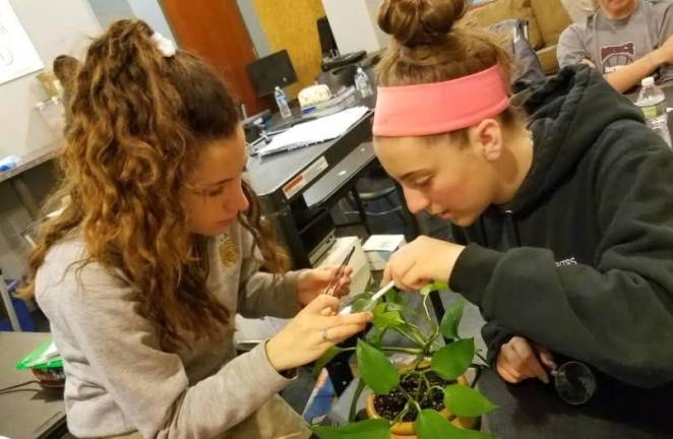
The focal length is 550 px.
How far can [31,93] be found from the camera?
4.50m

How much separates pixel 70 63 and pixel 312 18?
4.80 meters

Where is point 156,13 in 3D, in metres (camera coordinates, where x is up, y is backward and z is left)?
(1.96, -5.27, 1.72)

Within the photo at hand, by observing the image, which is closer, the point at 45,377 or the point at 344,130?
the point at 45,377

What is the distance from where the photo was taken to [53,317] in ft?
3.17

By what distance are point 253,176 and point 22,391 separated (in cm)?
94

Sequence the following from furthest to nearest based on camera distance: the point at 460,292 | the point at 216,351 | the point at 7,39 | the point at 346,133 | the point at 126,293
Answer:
the point at 7,39 → the point at 346,133 → the point at 216,351 → the point at 126,293 → the point at 460,292

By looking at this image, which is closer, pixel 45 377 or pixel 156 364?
pixel 156 364

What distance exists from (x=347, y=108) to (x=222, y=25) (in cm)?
375

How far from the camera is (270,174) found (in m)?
1.88

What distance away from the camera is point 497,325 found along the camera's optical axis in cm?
101

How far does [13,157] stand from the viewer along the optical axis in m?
4.30

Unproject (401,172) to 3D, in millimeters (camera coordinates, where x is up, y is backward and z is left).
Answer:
(79, -923, -108)

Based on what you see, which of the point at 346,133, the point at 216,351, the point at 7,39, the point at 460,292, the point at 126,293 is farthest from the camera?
the point at 7,39

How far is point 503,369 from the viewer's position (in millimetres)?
910

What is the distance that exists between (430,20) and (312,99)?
76.1 inches

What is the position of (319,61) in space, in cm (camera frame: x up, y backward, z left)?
(159, -556, 17)

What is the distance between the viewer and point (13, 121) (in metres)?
4.39

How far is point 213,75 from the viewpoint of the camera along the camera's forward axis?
96 centimetres

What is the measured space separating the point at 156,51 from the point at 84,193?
268 mm

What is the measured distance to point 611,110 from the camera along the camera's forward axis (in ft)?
2.89

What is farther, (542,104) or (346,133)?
(346,133)

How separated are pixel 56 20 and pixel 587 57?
422cm
